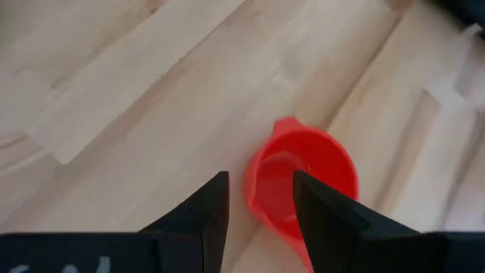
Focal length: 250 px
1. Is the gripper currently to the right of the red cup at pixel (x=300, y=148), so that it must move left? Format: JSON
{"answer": false}
